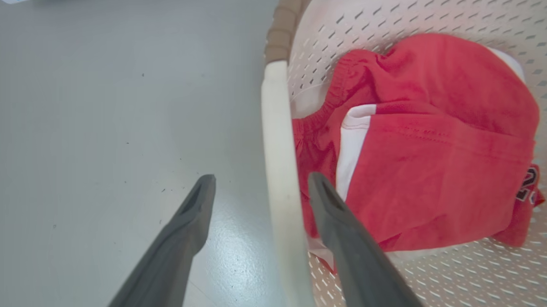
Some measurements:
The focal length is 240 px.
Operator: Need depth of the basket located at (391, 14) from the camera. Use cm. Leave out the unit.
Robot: 15.2
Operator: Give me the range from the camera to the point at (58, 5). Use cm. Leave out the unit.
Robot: 20.8
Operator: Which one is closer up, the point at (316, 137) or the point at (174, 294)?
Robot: point at (174, 294)
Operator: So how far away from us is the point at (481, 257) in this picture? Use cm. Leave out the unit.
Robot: 20.7
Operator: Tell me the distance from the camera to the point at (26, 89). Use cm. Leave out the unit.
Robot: 20.9
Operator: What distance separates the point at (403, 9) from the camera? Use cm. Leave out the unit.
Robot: 15.1
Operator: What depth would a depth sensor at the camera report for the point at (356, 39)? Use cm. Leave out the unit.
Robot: 16.7
